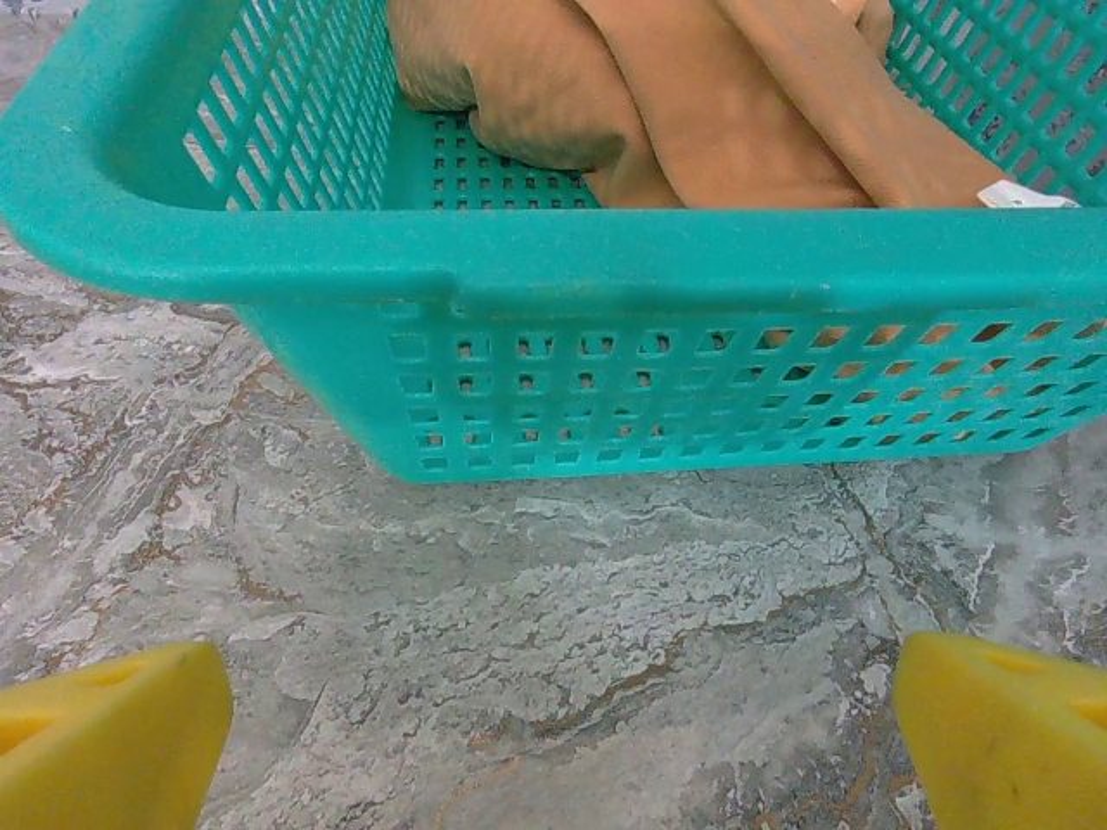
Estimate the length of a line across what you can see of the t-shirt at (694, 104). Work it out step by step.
Real size ≈ 19.1 cm
Edges: (414, 104), (915, 104)
Size in the image = 915 - 414 = 501 px
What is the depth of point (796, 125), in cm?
20.6
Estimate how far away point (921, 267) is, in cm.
8.4
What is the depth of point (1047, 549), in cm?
18.1
